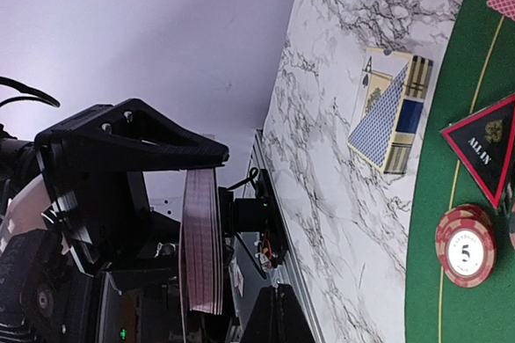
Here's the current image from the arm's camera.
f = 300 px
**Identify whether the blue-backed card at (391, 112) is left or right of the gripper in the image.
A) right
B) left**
A) right

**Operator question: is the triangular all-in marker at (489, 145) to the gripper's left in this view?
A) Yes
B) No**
B) No

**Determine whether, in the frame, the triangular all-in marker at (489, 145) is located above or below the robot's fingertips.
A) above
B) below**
A) above

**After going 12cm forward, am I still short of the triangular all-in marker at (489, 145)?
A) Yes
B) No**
B) No

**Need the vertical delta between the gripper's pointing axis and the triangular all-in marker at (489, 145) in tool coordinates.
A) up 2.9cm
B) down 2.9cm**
A) up 2.9cm

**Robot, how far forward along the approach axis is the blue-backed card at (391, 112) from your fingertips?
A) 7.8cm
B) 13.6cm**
B) 13.6cm

